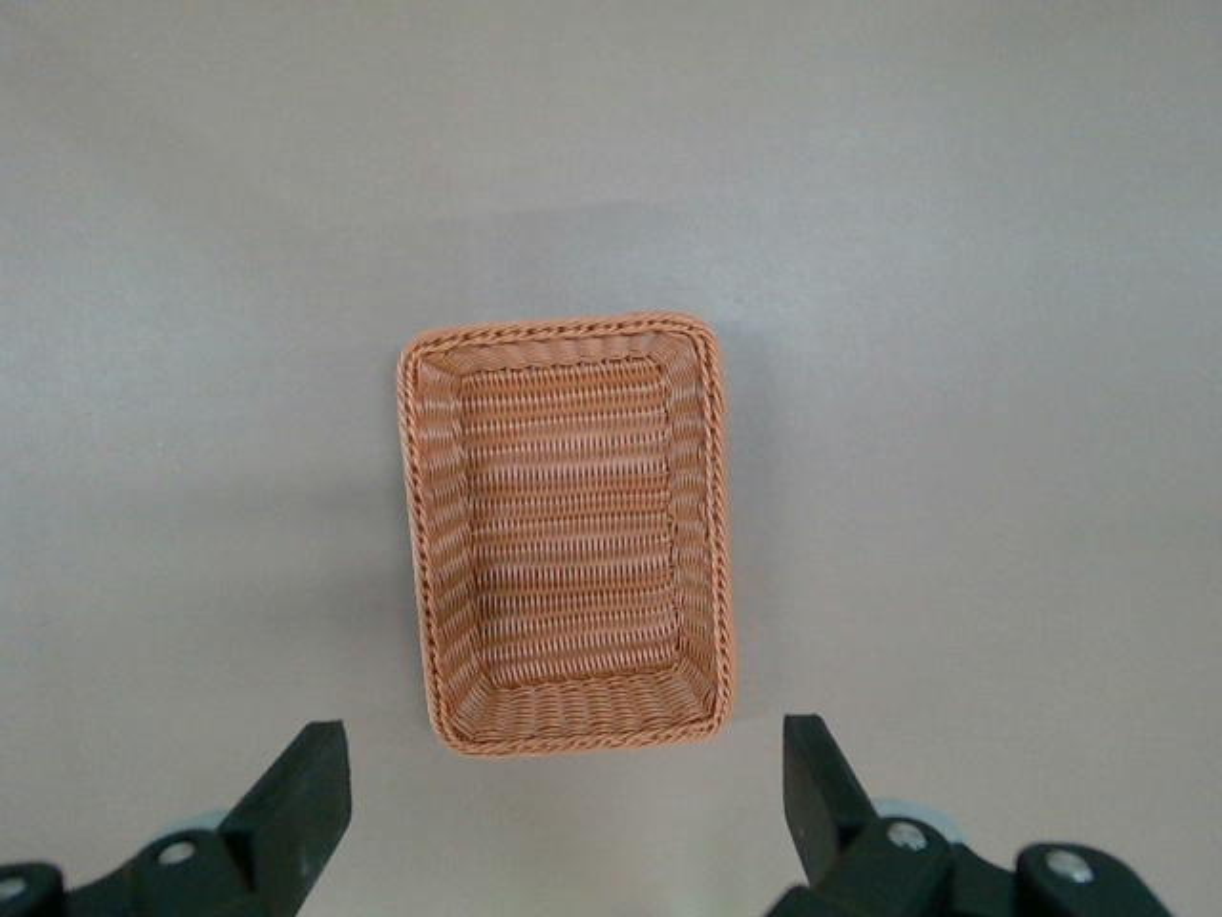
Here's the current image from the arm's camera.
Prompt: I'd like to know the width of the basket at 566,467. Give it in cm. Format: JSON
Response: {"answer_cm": 24}

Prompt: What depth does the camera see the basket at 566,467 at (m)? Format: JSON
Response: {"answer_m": 0.62}

